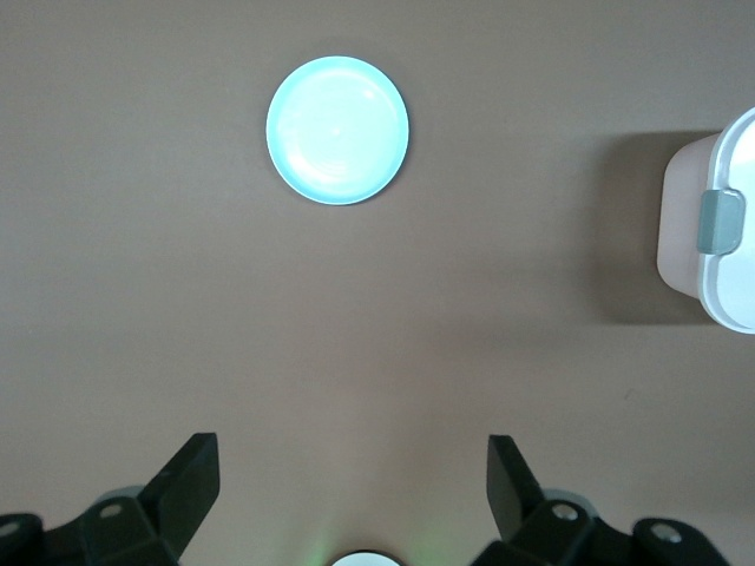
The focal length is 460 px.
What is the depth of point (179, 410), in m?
0.683
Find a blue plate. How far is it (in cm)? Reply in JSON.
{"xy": [336, 117], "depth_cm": 59.9}
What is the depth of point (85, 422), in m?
0.692
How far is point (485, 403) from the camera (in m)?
0.662
